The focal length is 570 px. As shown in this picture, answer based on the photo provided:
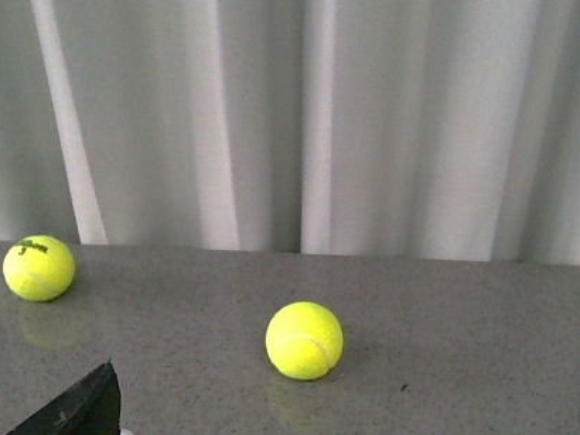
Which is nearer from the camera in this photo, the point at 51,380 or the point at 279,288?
the point at 51,380

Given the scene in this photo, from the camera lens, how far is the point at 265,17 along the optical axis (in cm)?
57.6

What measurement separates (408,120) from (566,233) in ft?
0.818

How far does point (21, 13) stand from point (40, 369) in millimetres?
362

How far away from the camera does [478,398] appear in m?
0.470

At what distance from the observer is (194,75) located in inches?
23.68

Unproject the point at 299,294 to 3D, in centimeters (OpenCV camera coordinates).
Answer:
(1.0, 8.5, 61.6)

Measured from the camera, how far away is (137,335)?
21.59 inches

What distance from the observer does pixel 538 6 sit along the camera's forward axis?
0.544 m

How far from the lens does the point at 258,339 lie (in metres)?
0.542

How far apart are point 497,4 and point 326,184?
24.8 cm

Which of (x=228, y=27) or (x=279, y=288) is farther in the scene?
(x=279, y=288)

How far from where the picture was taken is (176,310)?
58.9cm

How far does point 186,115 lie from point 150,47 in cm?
7.8

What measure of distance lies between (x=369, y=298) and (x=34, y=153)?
1.422ft

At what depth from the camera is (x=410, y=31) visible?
22.89 inches

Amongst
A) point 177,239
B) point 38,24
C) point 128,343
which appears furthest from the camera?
point 177,239

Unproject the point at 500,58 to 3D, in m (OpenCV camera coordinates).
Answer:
(0.210, -0.159, 0.570)

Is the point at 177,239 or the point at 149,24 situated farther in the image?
the point at 177,239

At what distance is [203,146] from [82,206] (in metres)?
0.172

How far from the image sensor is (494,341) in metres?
0.543

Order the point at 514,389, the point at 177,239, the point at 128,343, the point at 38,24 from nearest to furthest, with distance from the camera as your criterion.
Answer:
the point at 514,389 → the point at 128,343 → the point at 38,24 → the point at 177,239

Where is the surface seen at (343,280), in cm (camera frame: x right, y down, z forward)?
(6.1, 7.3, 64.4)
